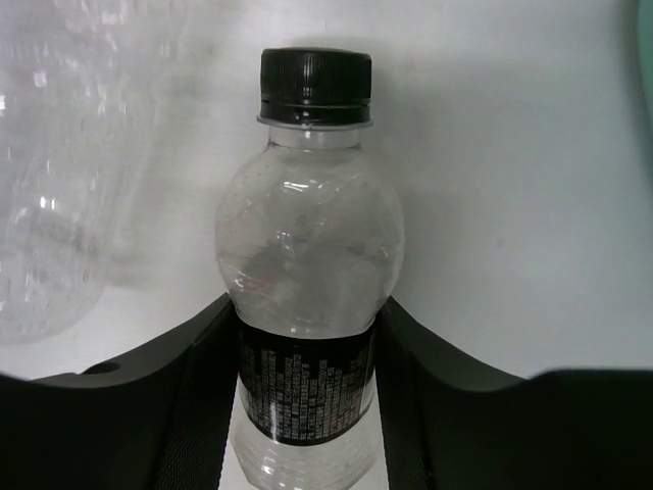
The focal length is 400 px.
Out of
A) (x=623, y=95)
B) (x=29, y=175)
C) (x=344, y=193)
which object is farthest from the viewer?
(x=29, y=175)

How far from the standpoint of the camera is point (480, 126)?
137 mm

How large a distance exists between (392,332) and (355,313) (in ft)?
0.039

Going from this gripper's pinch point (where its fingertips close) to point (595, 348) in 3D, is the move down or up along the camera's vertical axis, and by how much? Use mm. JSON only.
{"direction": "down", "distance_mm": 29}

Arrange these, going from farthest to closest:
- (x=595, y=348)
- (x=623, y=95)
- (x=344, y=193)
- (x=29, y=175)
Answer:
(x=595, y=348) → (x=29, y=175) → (x=623, y=95) → (x=344, y=193)

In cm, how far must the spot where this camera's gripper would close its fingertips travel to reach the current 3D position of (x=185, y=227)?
6.0

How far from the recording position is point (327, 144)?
0.346 ft

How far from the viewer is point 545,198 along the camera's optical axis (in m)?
0.149

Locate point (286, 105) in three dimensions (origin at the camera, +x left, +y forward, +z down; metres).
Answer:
(0.010, 0.101, -0.037)

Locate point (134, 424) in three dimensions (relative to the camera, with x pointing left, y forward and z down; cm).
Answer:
(3.2, 6.6, 2.9)

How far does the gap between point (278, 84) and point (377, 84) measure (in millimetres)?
45

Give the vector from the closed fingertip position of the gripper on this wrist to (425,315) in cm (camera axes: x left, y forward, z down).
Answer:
(-5.1, 3.1, 1.3)

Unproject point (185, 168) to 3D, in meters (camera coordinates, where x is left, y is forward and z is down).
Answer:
(0.054, 0.151, -0.031)

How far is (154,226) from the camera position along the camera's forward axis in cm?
16.4

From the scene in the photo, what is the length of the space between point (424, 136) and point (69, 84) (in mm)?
124

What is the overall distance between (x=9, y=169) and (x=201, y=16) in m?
0.099

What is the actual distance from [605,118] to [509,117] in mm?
32

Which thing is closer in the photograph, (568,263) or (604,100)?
(604,100)

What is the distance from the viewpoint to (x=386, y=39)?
12.5 cm

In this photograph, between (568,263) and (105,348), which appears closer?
(568,263)

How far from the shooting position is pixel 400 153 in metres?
0.144

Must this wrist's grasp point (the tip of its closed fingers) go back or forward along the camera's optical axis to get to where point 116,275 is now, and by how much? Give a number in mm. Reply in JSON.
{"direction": "forward", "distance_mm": 29}

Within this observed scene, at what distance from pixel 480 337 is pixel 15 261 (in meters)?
0.214

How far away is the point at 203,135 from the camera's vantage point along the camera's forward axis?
0.472 feet

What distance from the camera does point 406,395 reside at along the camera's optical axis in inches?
3.51

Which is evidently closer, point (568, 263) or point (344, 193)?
point (344, 193)

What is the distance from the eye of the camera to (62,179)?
0.155 meters
